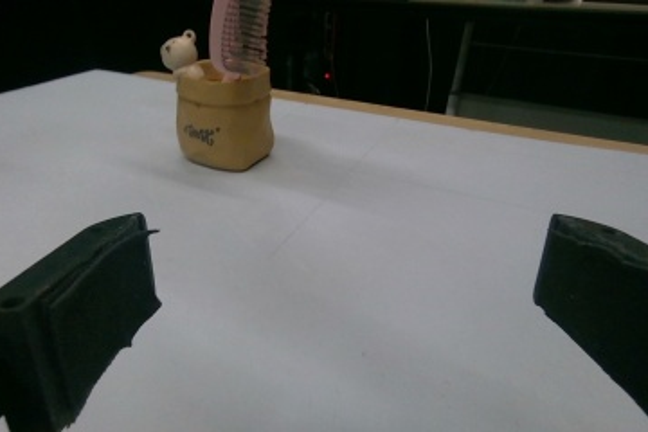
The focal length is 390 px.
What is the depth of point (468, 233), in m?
0.264
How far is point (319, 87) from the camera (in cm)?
206.7
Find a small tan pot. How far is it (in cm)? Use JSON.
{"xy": [225, 132], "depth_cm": 31.3}
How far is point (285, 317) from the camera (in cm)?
19.9
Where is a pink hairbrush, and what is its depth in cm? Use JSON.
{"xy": [243, 53], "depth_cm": 29.1}
